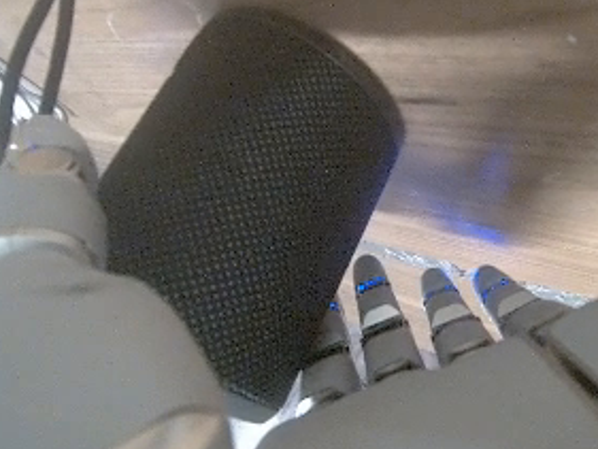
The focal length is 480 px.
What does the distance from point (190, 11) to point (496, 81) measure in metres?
0.107

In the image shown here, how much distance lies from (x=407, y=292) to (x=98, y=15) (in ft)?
0.760

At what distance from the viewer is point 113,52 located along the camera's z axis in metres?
0.235

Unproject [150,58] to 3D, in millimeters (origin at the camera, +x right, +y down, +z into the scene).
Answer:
(-60, -64, 222)

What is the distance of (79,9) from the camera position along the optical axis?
216 mm

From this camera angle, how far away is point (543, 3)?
99 mm

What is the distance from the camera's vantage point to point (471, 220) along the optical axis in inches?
7.84

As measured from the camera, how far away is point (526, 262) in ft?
0.684

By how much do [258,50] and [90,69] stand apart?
0.546ft

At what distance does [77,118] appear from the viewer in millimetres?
354

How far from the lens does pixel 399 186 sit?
20.7 centimetres

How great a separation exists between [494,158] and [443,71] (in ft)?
0.125

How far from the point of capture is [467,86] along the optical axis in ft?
0.438

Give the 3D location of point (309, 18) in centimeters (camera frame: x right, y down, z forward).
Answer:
(0.4, -5.3, 13.8)

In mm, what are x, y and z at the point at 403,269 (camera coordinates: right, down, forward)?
(69, 27, 302)

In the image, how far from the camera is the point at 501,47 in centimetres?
11.5

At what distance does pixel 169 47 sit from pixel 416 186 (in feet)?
0.364

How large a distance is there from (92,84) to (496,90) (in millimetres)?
229
